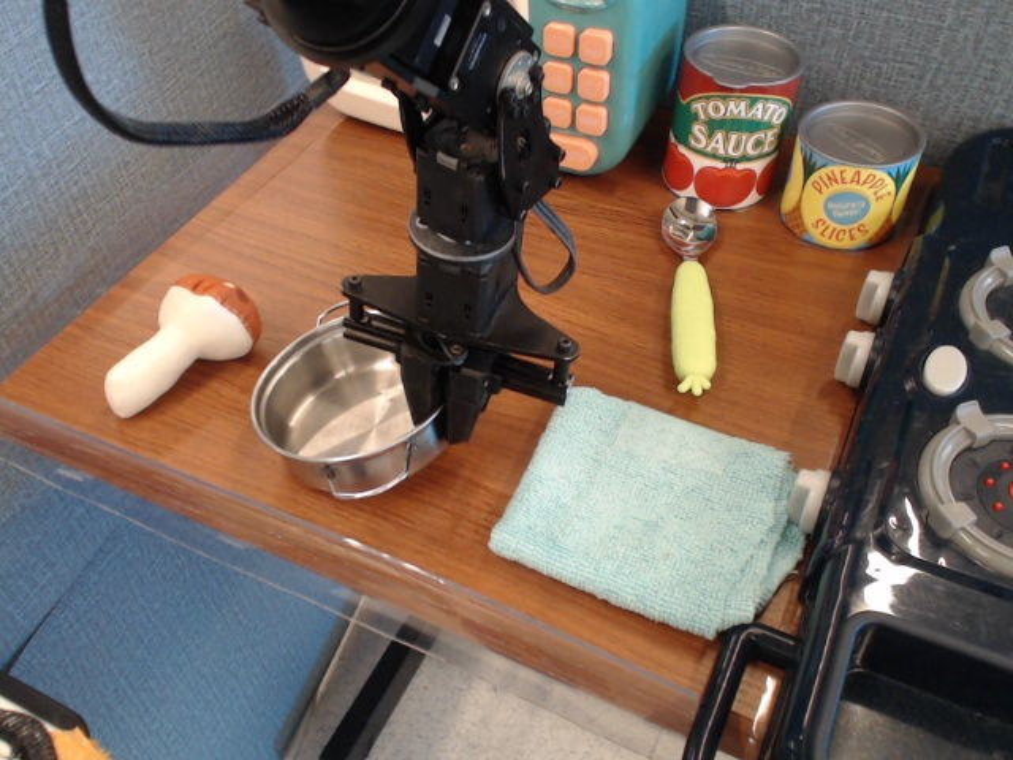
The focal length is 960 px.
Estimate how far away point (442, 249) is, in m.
0.346
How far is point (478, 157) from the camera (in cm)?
32.8
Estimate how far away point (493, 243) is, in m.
0.351
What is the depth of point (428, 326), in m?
0.383
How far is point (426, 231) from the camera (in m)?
0.352
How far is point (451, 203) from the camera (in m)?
0.338
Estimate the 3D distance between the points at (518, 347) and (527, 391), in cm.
2.7
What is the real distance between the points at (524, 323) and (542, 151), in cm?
7.8
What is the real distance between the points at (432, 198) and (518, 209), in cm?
3.1
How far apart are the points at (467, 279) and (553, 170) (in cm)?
5.1
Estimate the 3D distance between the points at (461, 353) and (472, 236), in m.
0.070
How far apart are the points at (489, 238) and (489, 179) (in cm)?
2.8
